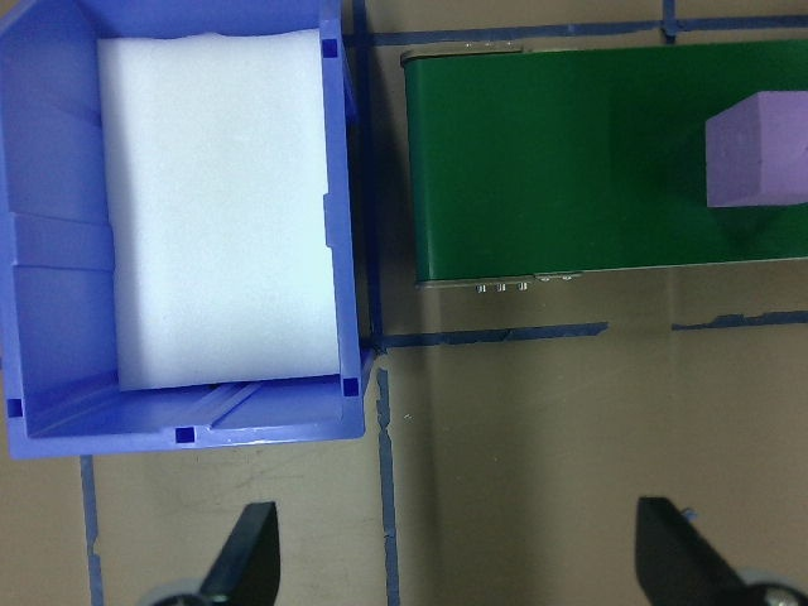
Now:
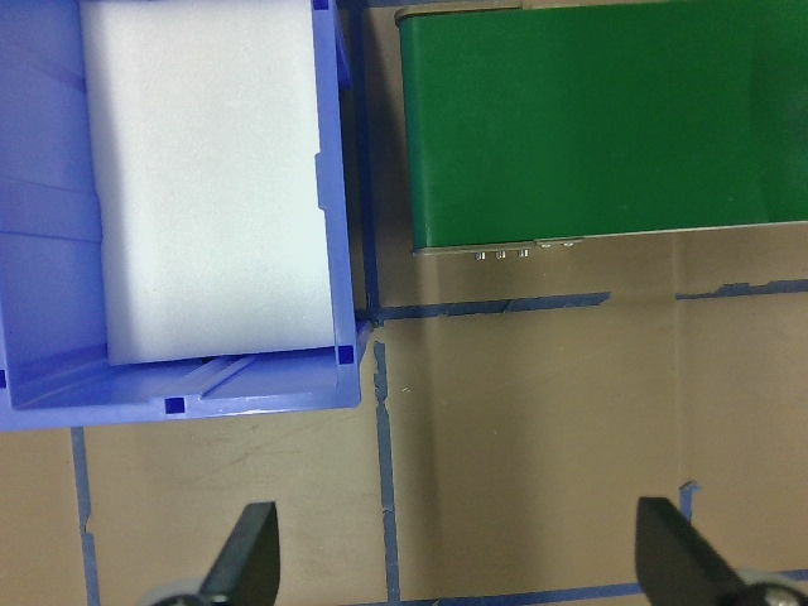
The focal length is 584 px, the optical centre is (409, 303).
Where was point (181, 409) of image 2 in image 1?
[191, 439]
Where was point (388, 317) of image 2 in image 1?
[391, 345]
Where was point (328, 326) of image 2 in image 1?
[333, 355]
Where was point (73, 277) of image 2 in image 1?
[87, 306]
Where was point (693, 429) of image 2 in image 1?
[690, 458]
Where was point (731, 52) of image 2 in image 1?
[724, 95]
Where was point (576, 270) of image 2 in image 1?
[575, 301]
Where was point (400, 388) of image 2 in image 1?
[402, 414]
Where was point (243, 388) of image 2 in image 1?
[250, 417]
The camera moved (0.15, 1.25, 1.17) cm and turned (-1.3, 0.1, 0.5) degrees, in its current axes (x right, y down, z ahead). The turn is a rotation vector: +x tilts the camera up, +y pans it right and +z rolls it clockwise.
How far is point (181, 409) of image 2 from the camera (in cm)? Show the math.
In image 1: (191, 439)
Lens distortion: small
Without the rotation = (191, 439) rotated by (1.3, -0.1, -0.5) degrees = (192, 427)
Disparity in y = 427 − 409 = 18 px
Pixels from centre = 427 − 303 = 124 px
Depth = (focal length × move down − pixels from centre × move ahead) / disparity = (584 × 1.25 − 124 × 1.17) / 18 = (730 − 145.08) / 18 = 584.92 / 18 = 32.5 cm
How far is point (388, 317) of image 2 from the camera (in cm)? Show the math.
In image 1: (391, 345)
Lens distortion: small
Without the rotation = (391, 345) rotated by (1.3, -0.1, -0.5) degrees = (390, 332)
Disparity in y = 332 − 317 = 15 px
Pixels from centre = 332 − 303 = 29 px
Depth = (focal length × move down − pixels from centre × move ahead) / disparity = (584 × 1.25 − 29 × 1.17) / 15 = (730 − 33.93) / 15 = 696.07 / 15 = 46.4 cm
